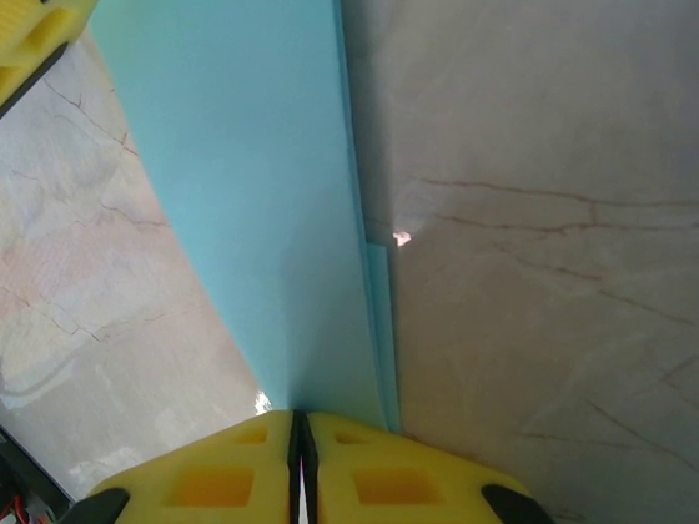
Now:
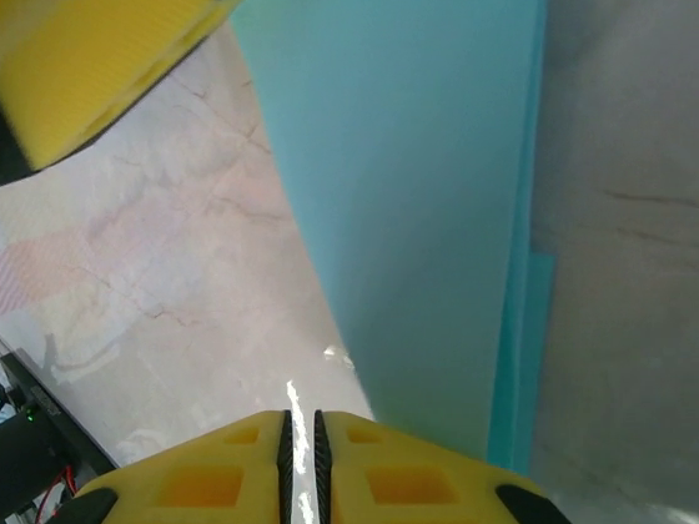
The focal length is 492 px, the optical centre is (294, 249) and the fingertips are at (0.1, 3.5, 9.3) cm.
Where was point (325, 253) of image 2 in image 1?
[203, 257]
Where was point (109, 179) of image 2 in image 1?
[12, 194]
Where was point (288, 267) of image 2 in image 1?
[176, 273]
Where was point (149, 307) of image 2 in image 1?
[65, 324]
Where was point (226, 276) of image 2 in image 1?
[126, 286]
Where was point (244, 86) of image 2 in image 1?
[110, 93]
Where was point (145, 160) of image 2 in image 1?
[39, 173]
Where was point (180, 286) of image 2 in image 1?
[89, 300]
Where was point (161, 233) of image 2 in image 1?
[65, 247]
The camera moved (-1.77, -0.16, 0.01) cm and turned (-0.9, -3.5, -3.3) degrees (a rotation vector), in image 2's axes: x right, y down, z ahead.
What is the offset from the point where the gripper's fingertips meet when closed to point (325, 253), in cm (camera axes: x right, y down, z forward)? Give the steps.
Match in image 1: (203, 257)
Lens distortion: small
Corrected for the turn = (203, 257) rotated by (0.9, 3.5, 3.3) degrees = (234, 245)
Disparity in x = 234 - 325 = -91 px
Pixels from centre = 234 - 294 = -60 px
Depth = (focal length * move right - pixels from centre * move ahead) / disparity = (492 * (-1.77) - (-60) * 0.01) / (-91) = (-870.84 - (-0.6)) / (-91) = -870.24 / (-91) = 9.6 cm
Right of the camera = (x - centre x) * depth / focal length = (325 - 294) * 9.6 / 492 = 0.6 cm
Down from the camera = (y - centre y) * depth / focal length = (253 - 249) * 9.6 / 492 = 0.1 cm
Offset = (right, down, depth) - fingertips = (0.6, 0.1, 9.6) - (0.1, 3.5, 9.3) = (0.5, -3.4, 0.3) cm
If I closed now, would that point be between the fingertips? no
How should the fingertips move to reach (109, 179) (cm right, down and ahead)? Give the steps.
Match in image 1: (12, 194)
Lens distortion: small
Corrected for the turn = (12, 194) rotated by (0.9, 3.5, 3.3) degrees = (54, 173)
Disparity in x = 54 - 109 = -55 px
Pixels from centre = 54 - 294 = -240 px
Depth = (focal length * move right - pixels from centre * move ahead) / disparity = (492 * (-1.77) - (-240) * 0.01) / (-55) = (-870.84 - (-2.4)) / (-55) = -868.44 / (-55) = 15.8 cm
Right of the camera = (x - centre x) * depth / focal length = (109 - 294) * 15.8 / 492 = -5.9 cm
Down from the camera = (y - centre y) * depth / focal length = (179 - 249) * 15.8 / 492 = -2.2 cm
Offset = (right, down, depth) - fingertips = (-5.9, -2.2, 15.8) - (0.1, 3.5, 9.3) = (-6.0, -5.7, 6.5) cm
If I closed now, would that point be between the fingertips? no
